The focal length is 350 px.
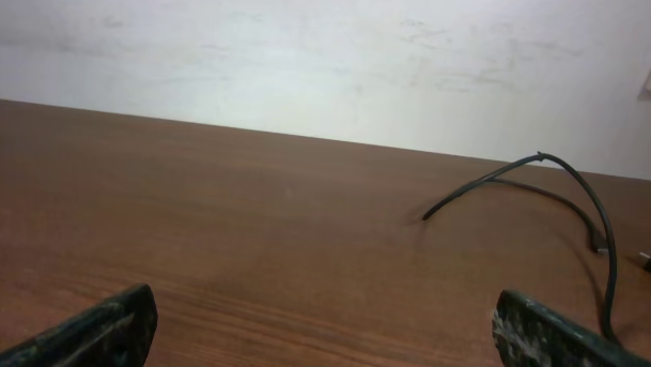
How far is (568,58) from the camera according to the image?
0.501 metres

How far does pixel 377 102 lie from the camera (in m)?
0.592

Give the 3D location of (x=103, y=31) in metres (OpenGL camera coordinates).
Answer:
(-0.409, 0.280, -0.635)

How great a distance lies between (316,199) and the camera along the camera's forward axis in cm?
46.4

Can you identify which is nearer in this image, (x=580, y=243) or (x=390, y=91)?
(x=580, y=243)

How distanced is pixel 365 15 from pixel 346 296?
422 mm

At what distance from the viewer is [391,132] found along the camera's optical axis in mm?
612

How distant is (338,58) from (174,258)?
39.7 cm

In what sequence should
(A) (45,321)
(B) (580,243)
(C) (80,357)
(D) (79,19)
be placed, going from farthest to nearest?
(D) (79,19), (B) (580,243), (A) (45,321), (C) (80,357)

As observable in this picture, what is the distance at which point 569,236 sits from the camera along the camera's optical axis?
16.34 inches

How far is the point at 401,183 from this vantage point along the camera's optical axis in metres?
0.513

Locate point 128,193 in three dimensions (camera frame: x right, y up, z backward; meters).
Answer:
(-0.260, -0.013, -0.458)

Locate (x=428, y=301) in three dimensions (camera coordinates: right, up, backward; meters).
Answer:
(0.095, -0.109, -0.320)

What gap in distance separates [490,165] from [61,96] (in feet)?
2.810

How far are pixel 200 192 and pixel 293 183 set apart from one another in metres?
0.127

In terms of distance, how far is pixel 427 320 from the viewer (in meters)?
0.301

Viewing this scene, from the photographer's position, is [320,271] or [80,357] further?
[320,271]

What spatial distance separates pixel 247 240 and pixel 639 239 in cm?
47.2

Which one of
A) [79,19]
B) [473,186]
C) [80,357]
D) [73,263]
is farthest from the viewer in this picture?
[79,19]

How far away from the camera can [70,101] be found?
2.379 ft

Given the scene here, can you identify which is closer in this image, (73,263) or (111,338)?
(111,338)

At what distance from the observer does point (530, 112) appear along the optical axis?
54.7cm

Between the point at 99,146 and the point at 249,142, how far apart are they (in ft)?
0.807
